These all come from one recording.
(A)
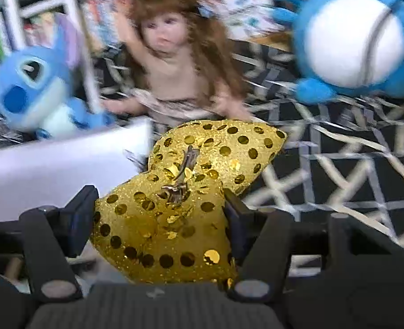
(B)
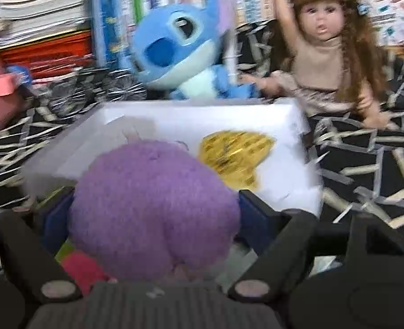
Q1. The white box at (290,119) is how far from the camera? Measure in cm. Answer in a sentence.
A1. The camera sees the white box at (290,119) at a depth of 45.0 cm.

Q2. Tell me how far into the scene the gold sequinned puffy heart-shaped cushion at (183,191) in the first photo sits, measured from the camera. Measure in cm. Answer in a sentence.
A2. The photo places the gold sequinned puffy heart-shaped cushion at (183,191) in the first photo at a depth of 13.3 cm.

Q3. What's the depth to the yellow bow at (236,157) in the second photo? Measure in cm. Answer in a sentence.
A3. The camera is separated from the yellow bow at (236,157) in the second photo by 32.2 cm.

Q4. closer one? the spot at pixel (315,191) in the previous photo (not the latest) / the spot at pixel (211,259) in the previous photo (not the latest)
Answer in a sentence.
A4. Of the spot at pixel (315,191) in the previous photo (not the latest) and the spot at pixel (211,259) in the previous photo (not the latest), the lower depth value goes to the spot at pixel (211,259) in the previous photo (not the latest).

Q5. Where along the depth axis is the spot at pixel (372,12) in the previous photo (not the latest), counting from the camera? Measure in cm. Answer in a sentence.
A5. The scene depth at the spot at pixel (372,12) in the previous photo (not the latest) is 38.1 cm.

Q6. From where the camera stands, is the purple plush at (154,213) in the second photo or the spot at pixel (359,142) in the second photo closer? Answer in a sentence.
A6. Of the purple plush at (154,213) in the second photo and the spot at pixel (359,142) in the second photo, the one in front from the camera's view is the purple plush at (154,213) in the second photo.

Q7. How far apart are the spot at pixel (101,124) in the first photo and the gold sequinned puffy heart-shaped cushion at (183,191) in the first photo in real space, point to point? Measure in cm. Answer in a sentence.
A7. Taking depth into account, the spot at pixel (101,124) in the first photo and the gold sequinned puffy heart-shaped cushion at (183,191) in the first photo are 37.3 cm apart.

